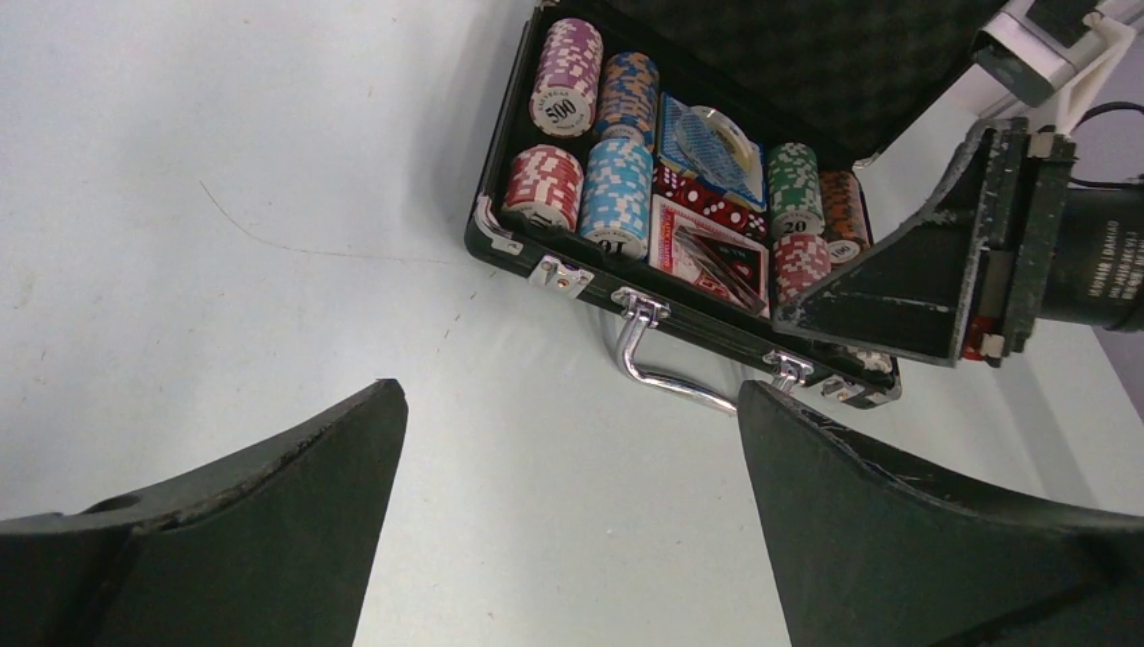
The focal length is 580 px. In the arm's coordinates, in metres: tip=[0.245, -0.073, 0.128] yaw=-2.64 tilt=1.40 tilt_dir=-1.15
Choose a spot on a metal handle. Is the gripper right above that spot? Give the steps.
Metal handle: at (645, 310)
Where the gripper would land: (438, 493)
Error right in the picture ≈ 0.091 m
Error up in the picture ≈ 0.098 m
Picture right, in the arm's axes = (cos(yaw), sin(yaw)) = (cos(-2.64), sin(-2.64)) = (-0.877, -0.481)
Picture up, in the arm's axes = (-sin(yaw), cos(yaw)) = (0.481, -0.877)
Move = error right × picture right + error up × picture up = 0.091 × (-0.877, -0.481) + 0.098 × (0.481, -0.877) = (-0.033, -0.130) m
New position = tip + move = (0.245, -0.073) + (-0.033, -0.130) = (0.212, -0.203) m
Distance to move = √((-0.033)² + (-0.130)²) = 0.134 m
Lined up (within 0.02 m)? 0.134 ≥ 0.02, so no
